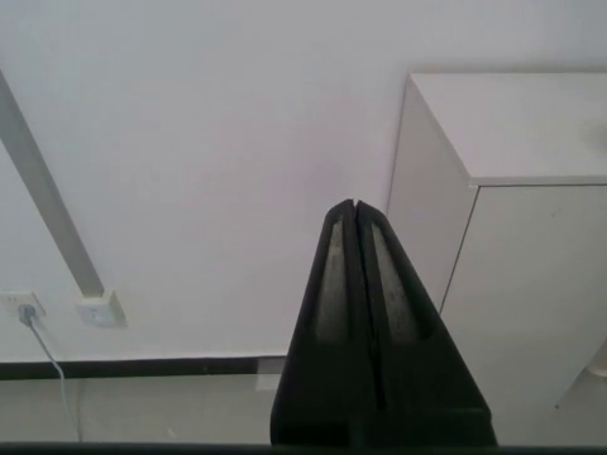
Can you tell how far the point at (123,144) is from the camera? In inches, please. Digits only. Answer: 26.3
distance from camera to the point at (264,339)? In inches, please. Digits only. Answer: 40.0
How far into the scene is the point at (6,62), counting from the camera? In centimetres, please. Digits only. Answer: 58.7
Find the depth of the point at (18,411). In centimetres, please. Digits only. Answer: 103.9
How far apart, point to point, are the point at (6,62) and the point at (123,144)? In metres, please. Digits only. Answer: 0.177
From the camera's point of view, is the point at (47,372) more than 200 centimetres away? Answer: No
